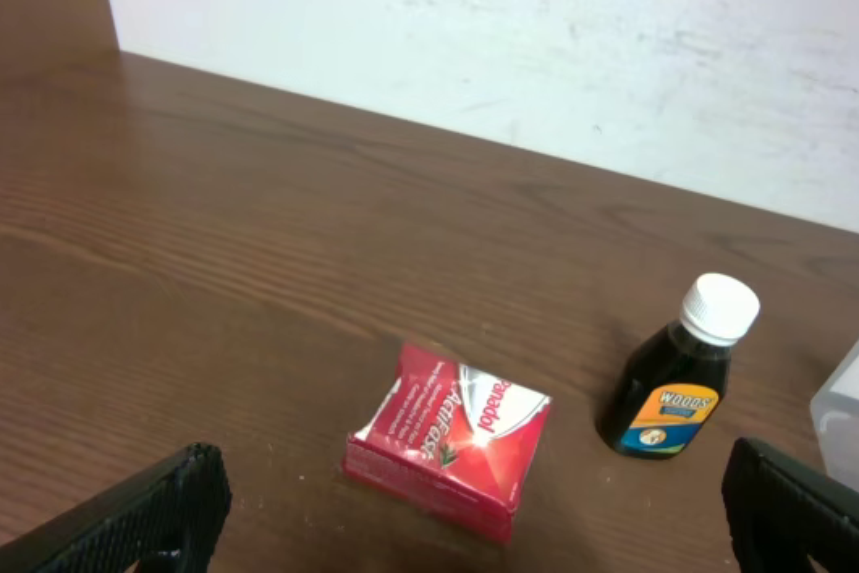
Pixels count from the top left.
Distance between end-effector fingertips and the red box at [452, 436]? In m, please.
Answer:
0.157 m
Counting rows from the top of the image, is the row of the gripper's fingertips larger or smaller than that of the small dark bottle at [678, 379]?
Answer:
Larger
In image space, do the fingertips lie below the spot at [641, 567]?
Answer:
No
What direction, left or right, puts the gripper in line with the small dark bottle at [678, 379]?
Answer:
Right
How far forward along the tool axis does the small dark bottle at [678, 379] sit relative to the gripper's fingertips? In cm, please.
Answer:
13.9 cm
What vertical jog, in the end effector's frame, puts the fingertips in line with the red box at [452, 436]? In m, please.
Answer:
0.101 m down
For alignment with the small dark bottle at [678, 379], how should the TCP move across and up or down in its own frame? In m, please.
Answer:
0.106 m to the right / 0.083 m down
